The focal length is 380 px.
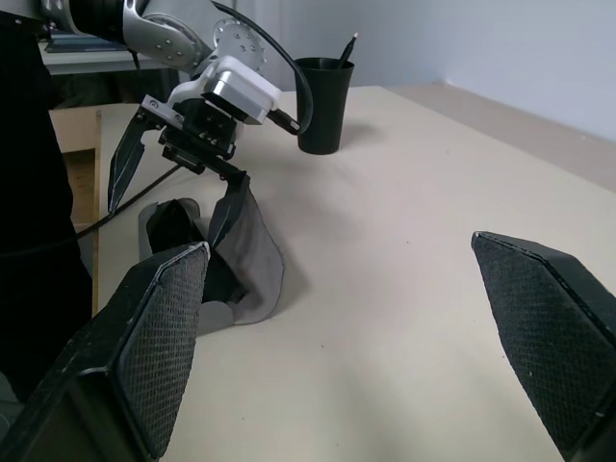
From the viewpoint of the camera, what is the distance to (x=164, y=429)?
70mm

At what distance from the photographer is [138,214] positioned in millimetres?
390

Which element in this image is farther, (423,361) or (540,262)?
(423,361)

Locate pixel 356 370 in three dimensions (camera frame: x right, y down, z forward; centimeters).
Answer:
(3.3, 9.2, 24.6)

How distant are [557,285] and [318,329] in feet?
0.71

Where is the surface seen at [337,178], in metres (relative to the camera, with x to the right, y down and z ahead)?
(0.039, -0.061, 0.470)

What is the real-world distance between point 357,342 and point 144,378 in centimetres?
21.8

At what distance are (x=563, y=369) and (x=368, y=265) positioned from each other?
0.869 ft

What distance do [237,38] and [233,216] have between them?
0.17 metres

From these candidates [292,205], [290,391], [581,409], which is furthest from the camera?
[292,205]

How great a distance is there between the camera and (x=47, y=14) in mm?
323

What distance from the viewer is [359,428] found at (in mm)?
213

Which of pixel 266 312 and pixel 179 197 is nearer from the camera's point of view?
pixel 266 312

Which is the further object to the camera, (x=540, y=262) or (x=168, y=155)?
(x=168, y=155)

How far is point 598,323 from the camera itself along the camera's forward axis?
6.1cm

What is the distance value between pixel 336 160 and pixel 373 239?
18.9cm

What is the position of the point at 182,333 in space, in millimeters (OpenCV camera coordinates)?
(-27, 23, 81)

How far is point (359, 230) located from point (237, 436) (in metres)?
0.22

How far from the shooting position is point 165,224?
1.031 feet

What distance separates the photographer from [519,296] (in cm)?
8.1

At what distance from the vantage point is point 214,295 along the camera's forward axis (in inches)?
10.42

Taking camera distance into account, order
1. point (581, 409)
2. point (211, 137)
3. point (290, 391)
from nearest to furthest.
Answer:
point (581, 409)
point (290, 391)
point (211, 137)

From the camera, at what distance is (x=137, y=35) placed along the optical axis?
1.035 feet
